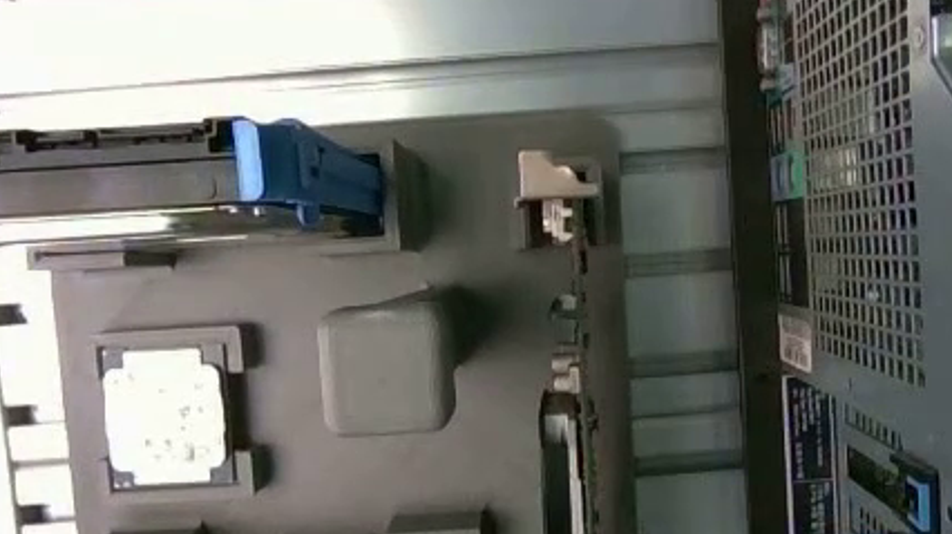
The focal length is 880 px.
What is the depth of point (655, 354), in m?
0.346
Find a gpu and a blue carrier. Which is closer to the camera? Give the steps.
Gpu: pixel (570, 443), depth ~ 26.6 cm
Blue carrier: pixel (291, 170), depth ~ 18.9 cm
Comparison: 18.9 < 26.6
Closer: blue carrier
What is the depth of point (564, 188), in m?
0.216
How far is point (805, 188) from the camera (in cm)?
28.7
